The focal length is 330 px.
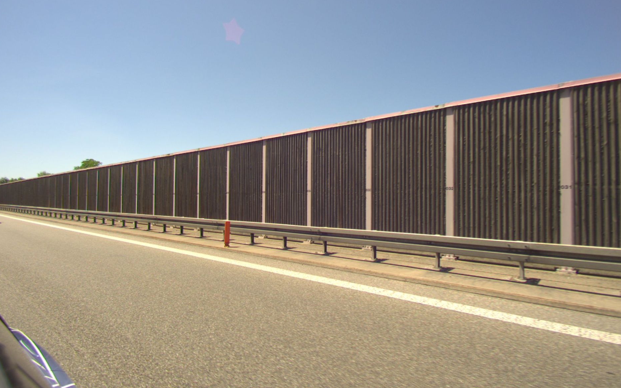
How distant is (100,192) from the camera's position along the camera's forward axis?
20.8 meters

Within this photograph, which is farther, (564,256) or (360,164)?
(360,164)

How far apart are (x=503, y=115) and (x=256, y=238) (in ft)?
25.1

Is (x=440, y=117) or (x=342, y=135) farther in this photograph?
(x=342, y=135)

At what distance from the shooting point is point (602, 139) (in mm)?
5703

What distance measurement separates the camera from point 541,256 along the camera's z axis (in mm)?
4965

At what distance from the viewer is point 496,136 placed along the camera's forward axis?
263 inches

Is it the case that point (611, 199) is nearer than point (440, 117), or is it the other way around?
point (611, 199)

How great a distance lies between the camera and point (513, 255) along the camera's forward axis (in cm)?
514

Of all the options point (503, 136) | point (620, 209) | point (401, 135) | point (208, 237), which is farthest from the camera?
point (208, 237)

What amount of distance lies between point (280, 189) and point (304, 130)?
78.5 inches

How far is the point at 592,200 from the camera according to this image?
18.9 ft

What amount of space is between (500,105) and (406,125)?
1928 mm

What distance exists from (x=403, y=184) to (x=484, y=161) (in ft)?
5.83

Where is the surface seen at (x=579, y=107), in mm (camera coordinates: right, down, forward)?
(4733, -1475, 5903)

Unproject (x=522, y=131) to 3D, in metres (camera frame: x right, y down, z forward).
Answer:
(4.07, -1.17, 6.41)

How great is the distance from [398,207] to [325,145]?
2.73 metres

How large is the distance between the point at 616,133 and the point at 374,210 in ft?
15.3

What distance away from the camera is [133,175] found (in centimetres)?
1757

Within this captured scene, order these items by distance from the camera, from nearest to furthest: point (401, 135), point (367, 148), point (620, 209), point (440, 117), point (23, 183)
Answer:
point (620, 209) < point (440, 117) < point (401, 135) < point (367, 148) < point (23, 183)

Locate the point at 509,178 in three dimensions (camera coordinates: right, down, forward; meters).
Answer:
(3.90, -0.29, 6.55)

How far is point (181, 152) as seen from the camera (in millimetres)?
14382

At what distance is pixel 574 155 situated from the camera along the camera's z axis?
5.92m
